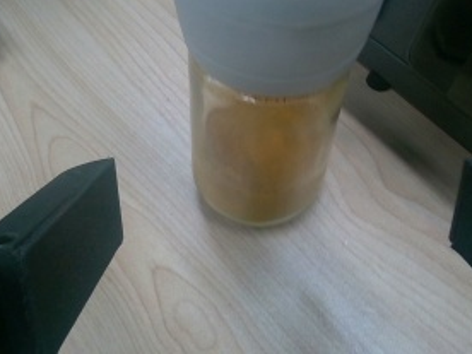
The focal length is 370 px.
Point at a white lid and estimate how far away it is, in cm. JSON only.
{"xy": [279, 0], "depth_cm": 7.1}
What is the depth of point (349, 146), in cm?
19.8
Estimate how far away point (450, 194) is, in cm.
18.4
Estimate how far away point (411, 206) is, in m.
0.181
